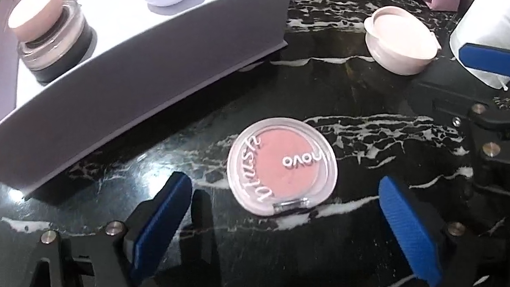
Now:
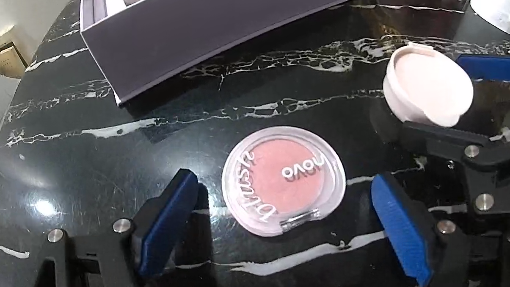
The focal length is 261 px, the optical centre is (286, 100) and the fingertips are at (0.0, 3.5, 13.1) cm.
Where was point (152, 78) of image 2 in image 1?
[57, 164]
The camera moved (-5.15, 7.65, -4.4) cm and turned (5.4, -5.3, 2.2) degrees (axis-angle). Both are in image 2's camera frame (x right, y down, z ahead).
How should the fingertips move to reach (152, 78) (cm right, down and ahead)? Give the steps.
Same point in image 1: (57, 164)
Lens distortion: too large to triangulate
Depth by eye ≈ 15.3 cm
Right of the camera ≈ -8.7 cm
Down from the camera ≈ -1.4 cm
Offset = (right, down, depth) - fingertips = (-8.7, -1.4, 15.3) - (0.0, 3.5, 13.1) = (-8.7, -4.9, 2.2) cm
Would closing now pinch that exact spot? no
